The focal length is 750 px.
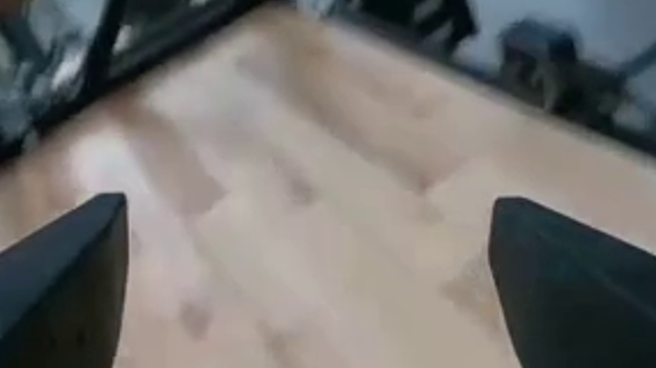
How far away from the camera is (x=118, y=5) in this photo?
2.466 ft

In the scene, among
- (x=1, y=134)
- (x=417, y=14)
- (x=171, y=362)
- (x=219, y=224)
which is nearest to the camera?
(x=171, y=362)

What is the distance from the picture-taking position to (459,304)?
401 millimetres

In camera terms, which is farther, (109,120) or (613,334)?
(109,120)

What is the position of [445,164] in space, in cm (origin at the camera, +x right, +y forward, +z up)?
(7.4, 49.6, 1.4)

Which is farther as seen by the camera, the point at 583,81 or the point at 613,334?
the point at 583,81

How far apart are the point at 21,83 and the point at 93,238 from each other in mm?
795

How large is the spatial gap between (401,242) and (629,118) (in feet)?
0.510

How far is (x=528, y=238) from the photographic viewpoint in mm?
98

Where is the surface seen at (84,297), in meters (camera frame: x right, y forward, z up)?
(-0.029, 0.087, -0.013)

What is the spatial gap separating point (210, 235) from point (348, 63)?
0.218 metres

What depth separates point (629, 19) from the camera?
197.8 centimetres

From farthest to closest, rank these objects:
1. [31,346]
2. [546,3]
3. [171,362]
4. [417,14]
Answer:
[546,3]
[417,14]
[171,362]
[31,346]

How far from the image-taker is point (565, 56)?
500mm

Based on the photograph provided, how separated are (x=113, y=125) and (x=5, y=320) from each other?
27.72 inches

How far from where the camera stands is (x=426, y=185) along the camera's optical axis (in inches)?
19.11

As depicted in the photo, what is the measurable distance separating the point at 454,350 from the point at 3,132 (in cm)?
56.2

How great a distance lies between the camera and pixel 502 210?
109mm

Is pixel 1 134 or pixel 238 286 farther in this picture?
pixel 1 134

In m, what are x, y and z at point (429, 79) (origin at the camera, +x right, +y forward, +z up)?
(0.077, 0.586, 0.082)

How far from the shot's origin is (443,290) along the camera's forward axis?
413 mm

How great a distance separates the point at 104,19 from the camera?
0.757 metres

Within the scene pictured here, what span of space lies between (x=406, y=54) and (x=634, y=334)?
56.6 cm
